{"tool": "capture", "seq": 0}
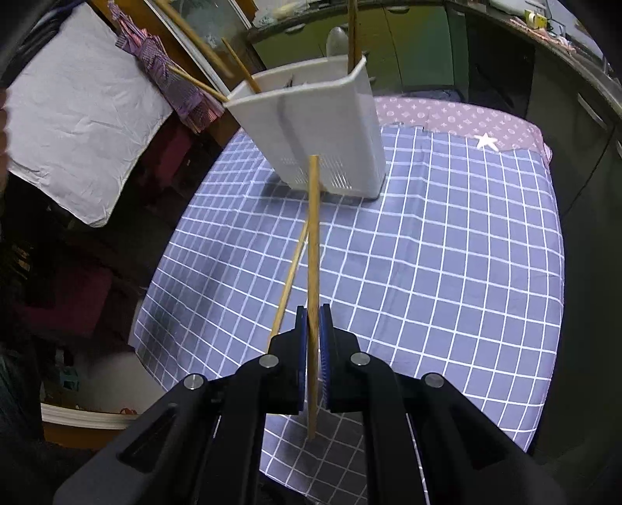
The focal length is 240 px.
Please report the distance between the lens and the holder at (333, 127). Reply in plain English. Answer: 18.6 cm from the camera.
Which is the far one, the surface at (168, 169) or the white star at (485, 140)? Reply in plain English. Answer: Probably the surface at (168, 169).
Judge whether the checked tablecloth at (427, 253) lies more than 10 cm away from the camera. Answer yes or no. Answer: Yes.
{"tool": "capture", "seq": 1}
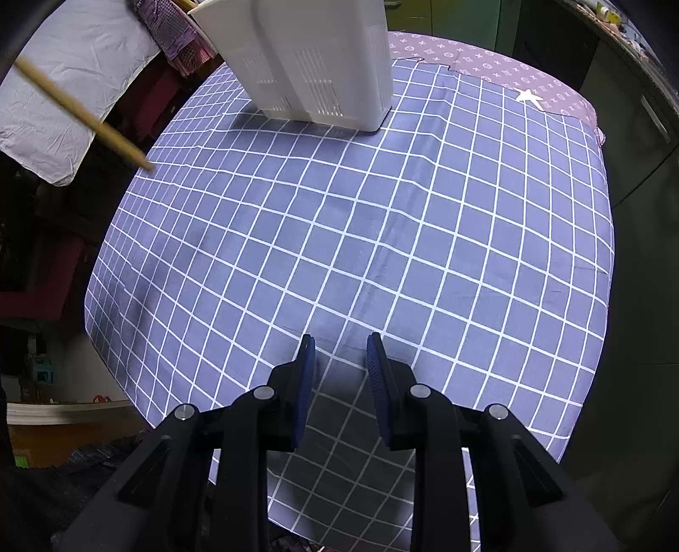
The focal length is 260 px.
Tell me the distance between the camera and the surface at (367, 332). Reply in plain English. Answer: The depth is 16.9 cm.
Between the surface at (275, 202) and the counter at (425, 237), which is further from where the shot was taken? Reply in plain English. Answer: The more distant is the surface at (275, 202).
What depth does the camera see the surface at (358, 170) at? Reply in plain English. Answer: Close to 19.7 cm.
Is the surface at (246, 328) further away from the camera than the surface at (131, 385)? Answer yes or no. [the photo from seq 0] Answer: No.
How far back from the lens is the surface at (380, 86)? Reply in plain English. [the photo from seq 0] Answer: Its depth is about 132.5 cm.
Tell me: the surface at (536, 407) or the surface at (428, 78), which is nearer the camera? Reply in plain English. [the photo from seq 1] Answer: The closer one is the surface at (536, 407).
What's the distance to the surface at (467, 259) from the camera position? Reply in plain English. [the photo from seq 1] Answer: About 16.4 cm.
